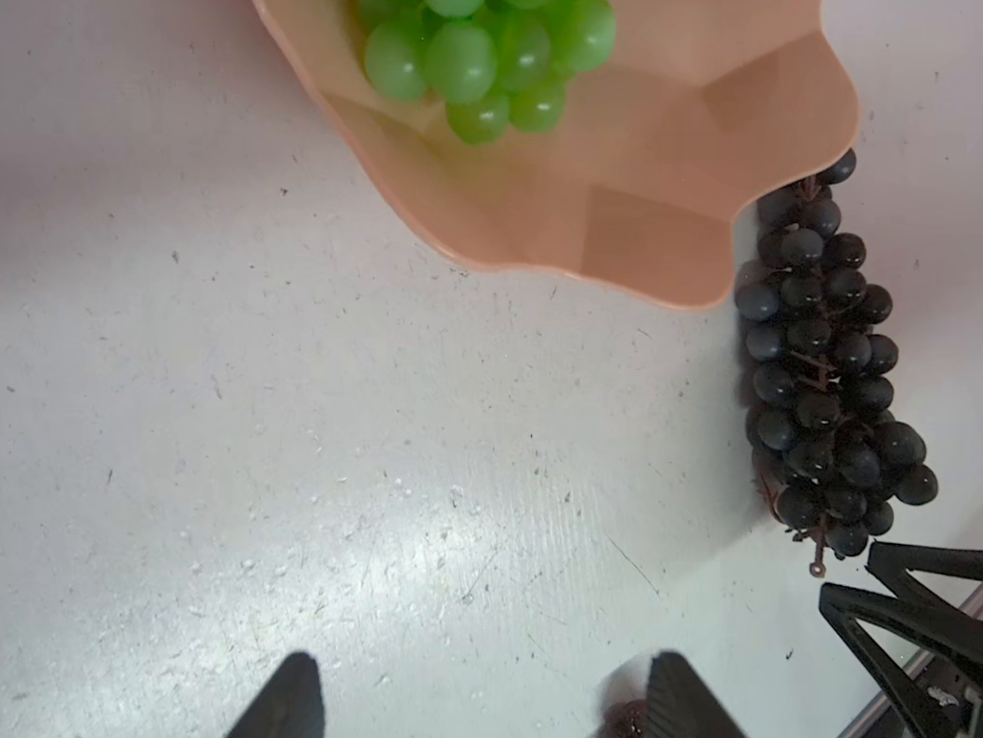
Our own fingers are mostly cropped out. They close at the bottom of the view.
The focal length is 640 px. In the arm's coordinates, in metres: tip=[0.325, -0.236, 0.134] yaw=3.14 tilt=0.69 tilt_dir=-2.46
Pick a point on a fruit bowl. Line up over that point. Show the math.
Fruit bowl: at (716, 110)
Spot straight below the gripper: (258, 492)
Error right in the picture ≈ 0.164 m
Error up in the picture ≈ 0.121 m
Picture right, in the arm's axes = (cos(yaw), sin(yaw)) = (cos(3.14), sin(3.14)) = (-1.000, 0.002)
Picture up, in the arm's axes = (-sin(yaw), cos(yaw)) = (-0.002, -1.000)
Move = error right * picture right + error up * picture up = 0.164 * (-1.000, 0.002) + 0.121 * (-0.002, -1.000) = (-0.164, -0.121) m
New position = tip + move = (0.325, -0.236) + (-0.164, -0.121) = (0.161, -0.357) m
Distance to move = sqrt((-0.164)^2 + (-0.121)^2) = 0.204 m
Lined up already (within 0.02 m)? 0.204 >= 0.02, so no
